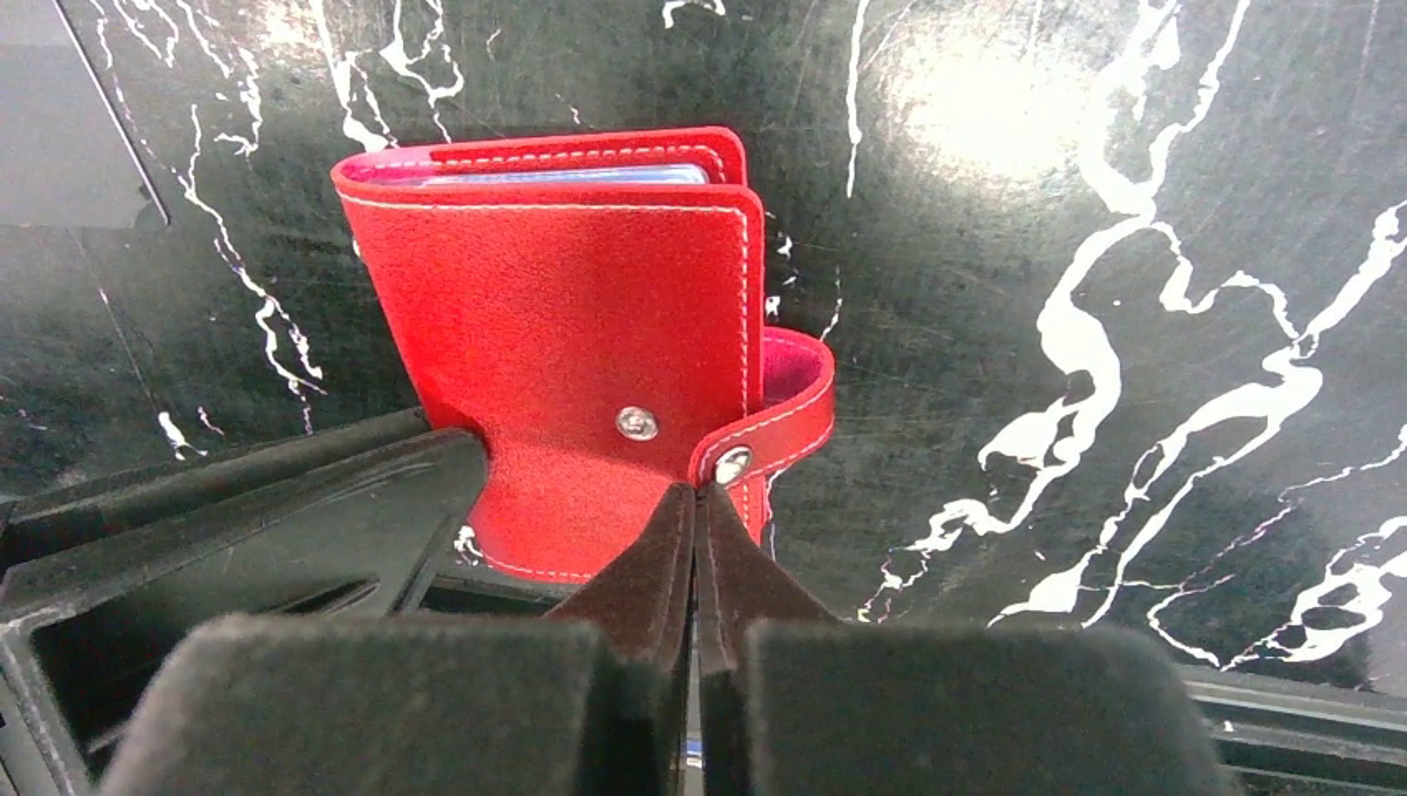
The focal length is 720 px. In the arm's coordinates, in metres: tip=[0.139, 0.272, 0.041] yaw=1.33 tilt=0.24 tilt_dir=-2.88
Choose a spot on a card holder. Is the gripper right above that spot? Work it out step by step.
Card holder: pixel (569, 291)
Spot straight below the gripper: (701, 461)
Gap right in the picture ≈ -0.024 m
Gap up in the picture ≈ 0.042 m
Picture right, in the arm's axes = (cos(yaw), sin(yaw)) = (cos(1.33), sin(1.33)) = (0.238, 0.971)
Picture up, in the arm's axes = (-sin(yaw), cos(yaw)) = (-0.971, 0.238)
Move = gap right × picture right + gap up × picture up = -0.024 × (0.238, 0.971) + 0.042 × (-0.971, 0.238) = (-0.046, -0.013) m
New position = tip + move = (0.139, 0.272) + (-0.046, -0.013) = (0.093, 0.259) m
Distance to move = √((-0.046)² + (-0.013)²) = 0.048 m
Lined up (within 0.02 m)? 0.048 ≥ 0.02, so no
